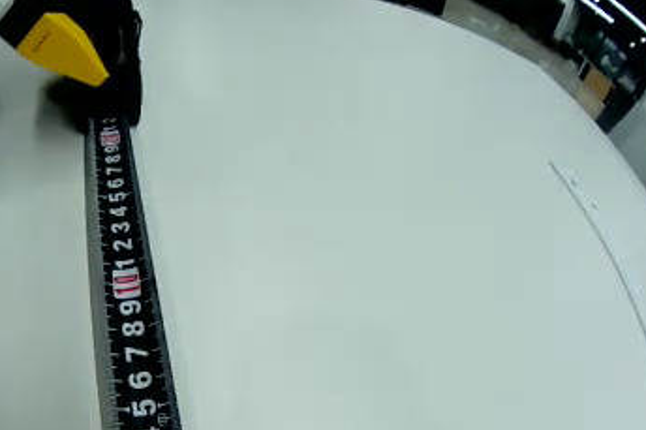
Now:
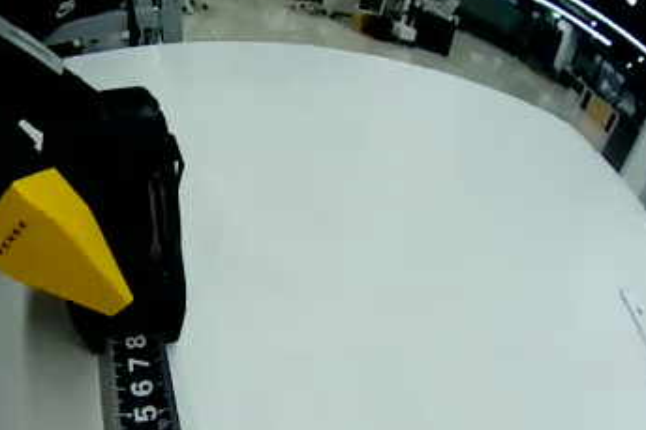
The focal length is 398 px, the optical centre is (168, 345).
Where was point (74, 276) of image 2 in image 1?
[75, 60]
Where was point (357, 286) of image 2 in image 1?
[272, 107]
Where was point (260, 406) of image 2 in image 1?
[192, 157]
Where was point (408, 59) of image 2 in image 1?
[400, 7]
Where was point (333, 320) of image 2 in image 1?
[250, 121]
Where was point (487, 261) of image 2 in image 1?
[394, 109]
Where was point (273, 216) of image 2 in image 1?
[212, 73]
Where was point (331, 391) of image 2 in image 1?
[245, 152]
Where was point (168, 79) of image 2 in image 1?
[144, 4]
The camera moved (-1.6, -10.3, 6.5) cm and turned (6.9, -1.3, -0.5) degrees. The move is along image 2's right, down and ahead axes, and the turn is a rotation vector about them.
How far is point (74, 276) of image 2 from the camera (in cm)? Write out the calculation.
Match in image 1: (75, 60)
Lens distortion: too large to triangulate
Depth ≈ 10.8 cm
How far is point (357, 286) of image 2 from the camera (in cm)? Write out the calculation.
Match in image 1: (272, 107)
Lens distortion: too large to triangulate
Depth ≈ 17.9 cm
